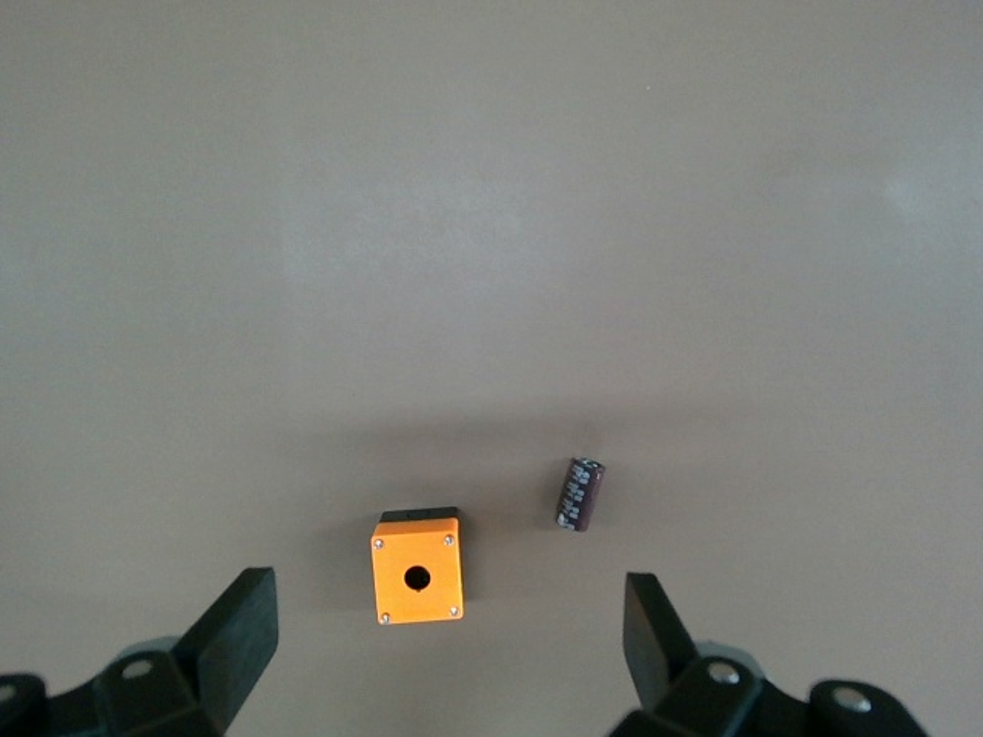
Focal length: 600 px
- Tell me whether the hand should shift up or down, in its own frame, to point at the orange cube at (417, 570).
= down
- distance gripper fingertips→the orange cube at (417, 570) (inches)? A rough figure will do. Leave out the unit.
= 14
